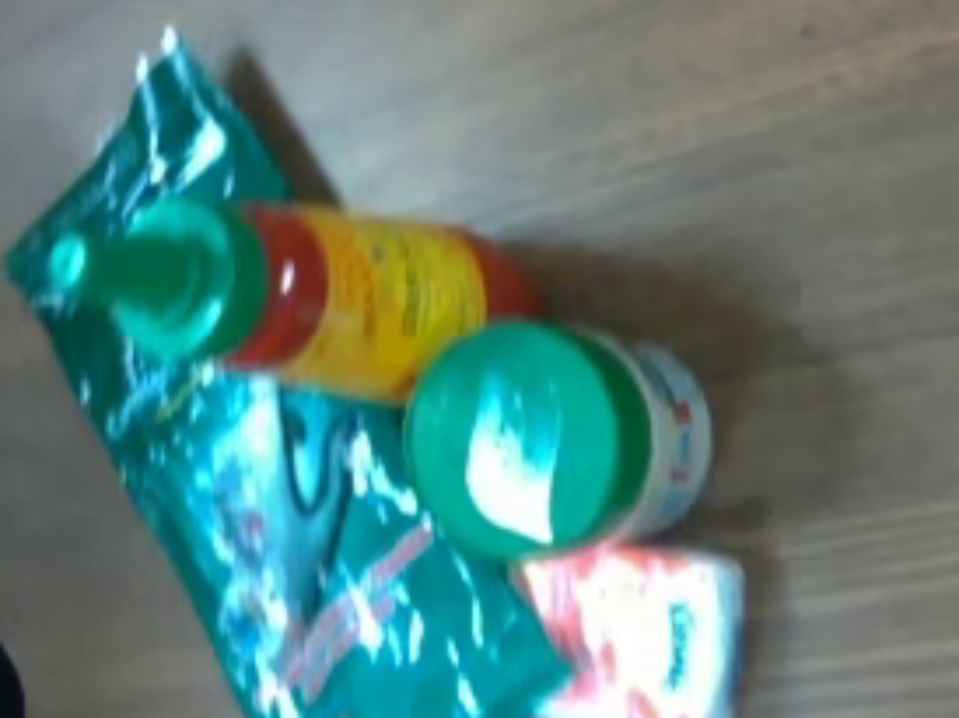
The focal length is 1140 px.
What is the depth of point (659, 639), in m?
0.343
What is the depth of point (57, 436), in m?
0.494
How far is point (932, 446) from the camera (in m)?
0.341
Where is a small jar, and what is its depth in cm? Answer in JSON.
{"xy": [558, 418], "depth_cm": 30.2}
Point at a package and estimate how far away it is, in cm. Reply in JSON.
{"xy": [635, 604], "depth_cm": 34.7}
